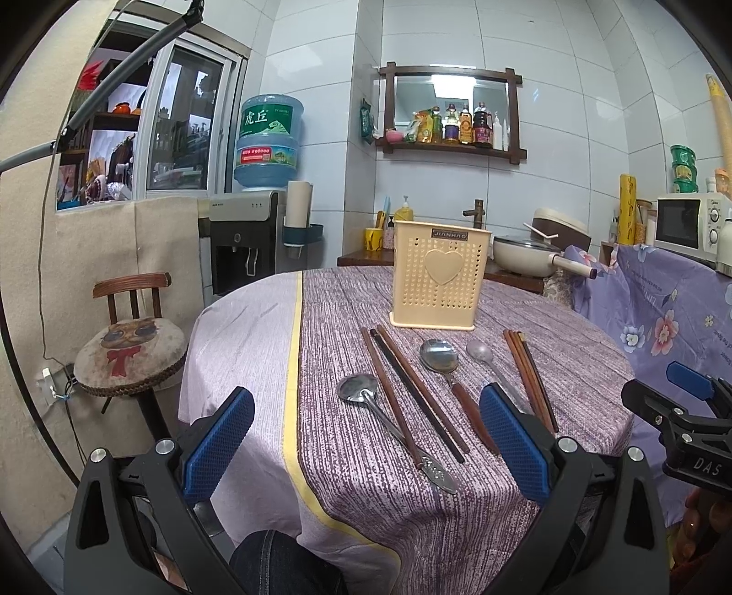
<question>What depth does the camera see pixel (406, 455) at in cm? Round it. Say it as you would aloud.</question>
<answer>eighteen centimetres</answer>
<question>Depth to pixel (393, 168), please. Give it in cm. Round it. Say it as you would aloud.</question>
<answer>one hundred thirty-four centimetres</answer>
<question>Check the photo: how much farther is pixel (488, 320) than the tabletop at (571, 366) in cm? Round it. Say it as you would aloud.</question>
<answer>sixteen centimetres</answer>
<question>How far off is the holder at (440, 275) from whoever took this picture in cm? Round it. Say it as you would aloud.</question>
<answer>thirty-nine centimetres</answer>
<question>i need the depth for pixel (577, 216)
Give it in cm. Round it. Say it as you would aloud.</question>
<answer>one hundred ten centimetres</answer>
